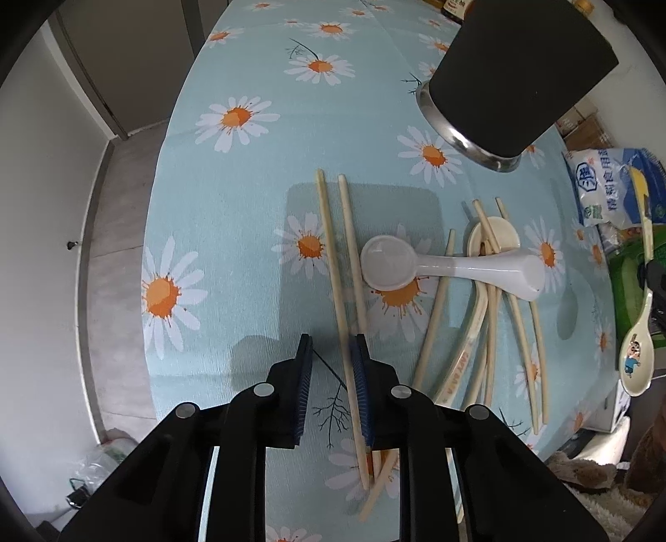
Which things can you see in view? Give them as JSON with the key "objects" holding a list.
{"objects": ["flower-patterned tablecloth", "wooden chopsticks", "white spoons", "black container with a silver rim", "blue and white packet", "black gripper fingers"]}
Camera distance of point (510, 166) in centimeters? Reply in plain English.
17.6 cm, roughly.
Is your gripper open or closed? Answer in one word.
Open
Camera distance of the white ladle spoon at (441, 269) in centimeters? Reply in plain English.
Roughly 13.7 cm.
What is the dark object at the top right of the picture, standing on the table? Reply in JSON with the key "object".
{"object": "black cylindrical container with a silver rim"}
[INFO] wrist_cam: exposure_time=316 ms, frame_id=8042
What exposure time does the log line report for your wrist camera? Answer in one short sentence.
The exposure time is 316 ms.
